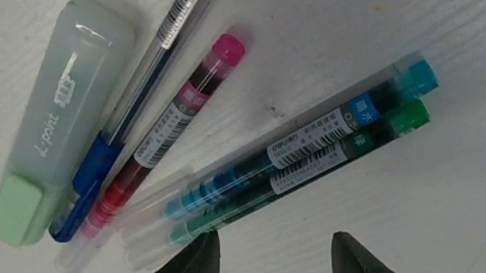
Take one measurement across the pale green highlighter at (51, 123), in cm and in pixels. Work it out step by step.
Real span: about 2.3 cm
Edge pixels: (25, 112), (89, 139)
Span in pixels = sqrt((89 - 25)^2 + (139 - 112)^2) = 69 px
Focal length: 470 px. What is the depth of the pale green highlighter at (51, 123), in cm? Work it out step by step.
Depth = focal length * real span / span in pixels = 470 * 2.3 / 69 = 15.7 cm
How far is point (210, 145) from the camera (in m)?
0.176
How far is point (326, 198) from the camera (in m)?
0.183
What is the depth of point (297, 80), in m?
0.156
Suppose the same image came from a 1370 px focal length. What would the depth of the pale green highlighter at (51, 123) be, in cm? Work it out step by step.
Depth = focal length * real span / span in pixels = 1370 * 2.3 / 69 = 45.7 cm
